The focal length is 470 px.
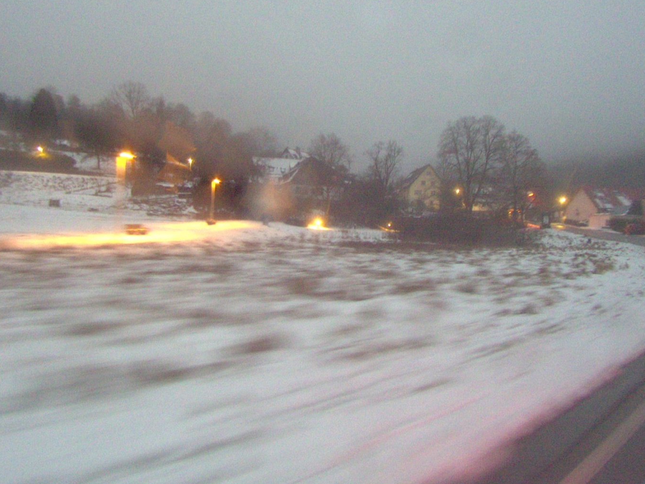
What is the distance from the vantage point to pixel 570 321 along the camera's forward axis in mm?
8715

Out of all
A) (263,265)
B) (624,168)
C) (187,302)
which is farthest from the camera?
(263,265)

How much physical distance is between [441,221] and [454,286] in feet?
179

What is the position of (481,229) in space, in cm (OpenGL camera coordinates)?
(1815, 138, -5593)

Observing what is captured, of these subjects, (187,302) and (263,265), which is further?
(263,265)

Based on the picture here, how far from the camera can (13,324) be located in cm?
563

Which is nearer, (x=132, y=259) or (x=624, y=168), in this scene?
(x=624, y=168)

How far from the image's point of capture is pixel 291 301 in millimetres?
8451

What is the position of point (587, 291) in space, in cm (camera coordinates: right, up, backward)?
(662, -120, -1244)

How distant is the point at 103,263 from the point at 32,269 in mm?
3177

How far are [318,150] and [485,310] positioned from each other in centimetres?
6404

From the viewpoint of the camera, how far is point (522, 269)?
1612cm

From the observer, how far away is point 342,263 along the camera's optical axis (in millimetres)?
16788

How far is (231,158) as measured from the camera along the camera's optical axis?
236ft

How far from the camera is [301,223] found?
2728 inches

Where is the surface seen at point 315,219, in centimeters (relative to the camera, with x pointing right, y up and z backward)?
(-125, 346, -7423)

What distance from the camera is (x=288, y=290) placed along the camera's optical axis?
947 cm

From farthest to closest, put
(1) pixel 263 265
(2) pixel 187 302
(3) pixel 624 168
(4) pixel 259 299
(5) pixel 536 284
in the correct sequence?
(1) pixel 263 265 > (5) pixel 536 284 > (3) pixel 624 168 > (4) pixel 259 299 > (2) pixel 187 302

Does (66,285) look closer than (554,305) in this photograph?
Yes

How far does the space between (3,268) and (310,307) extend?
27.1 feet

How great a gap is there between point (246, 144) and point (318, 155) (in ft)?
36.3

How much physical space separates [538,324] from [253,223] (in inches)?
1964

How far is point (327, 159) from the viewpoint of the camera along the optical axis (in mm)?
71011
